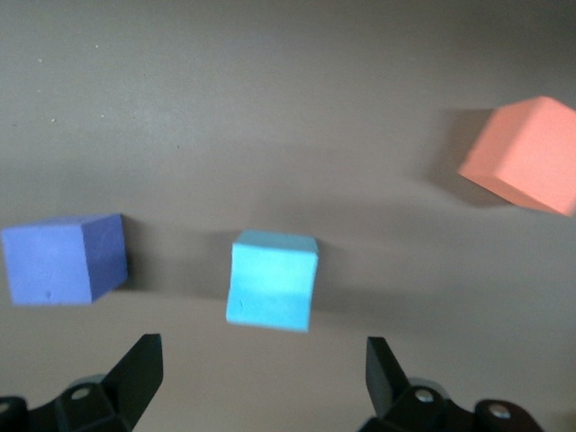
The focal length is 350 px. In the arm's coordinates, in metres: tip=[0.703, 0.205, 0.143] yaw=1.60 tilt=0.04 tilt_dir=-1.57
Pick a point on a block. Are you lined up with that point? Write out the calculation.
Block: at (272, 280)
Where the gripper would land: (280, 283)
Gap right in the image ~ -0.006 m
Gap up in the image ~ 0.002 m
Image right, in the arm's axes = (cos(yaw), sin(yaw)) = (cos(1.60), sin(1.60)) = (-0.029, 1.000)
Image up, in the arm's axes = (-sin(yaw), cos(yaw)) = (-1.000, -0.029)
Move = gap right * image right + gap up * image up = -0.006 * (-0.029, 1.000) + 0.002 * (-1.000, -0.029) = (-0.002, -0.006) m
Target = tip + move = (0.703, 0.205) + (-0.002, -0.006) = (0.701, 0.199) m
Distance to move = sqrt((-0.002)**2 + (-0.006)**2) = 0.006 m
Lined up (within 0.02 m)? 0.006 < 0.02, so yes
